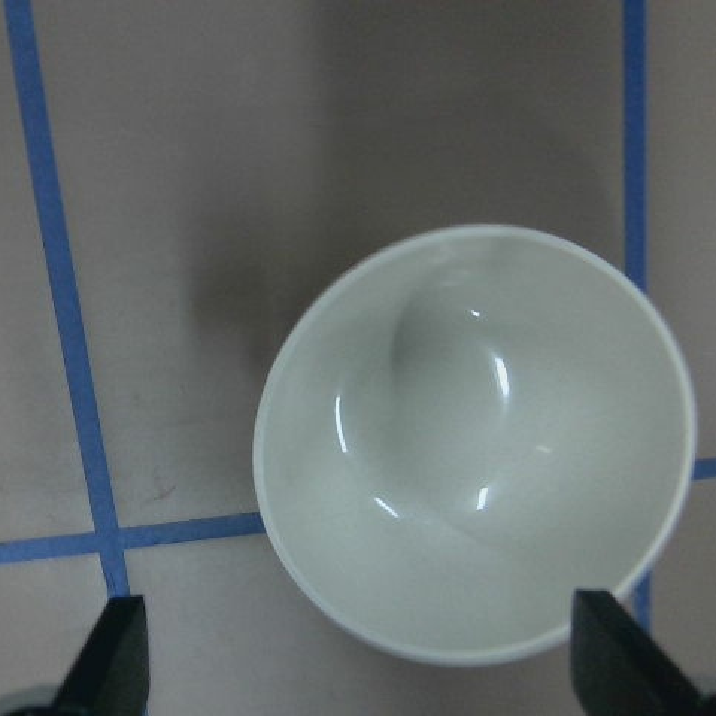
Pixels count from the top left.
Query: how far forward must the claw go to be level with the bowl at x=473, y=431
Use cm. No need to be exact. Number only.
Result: 15
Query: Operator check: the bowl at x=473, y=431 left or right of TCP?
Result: right
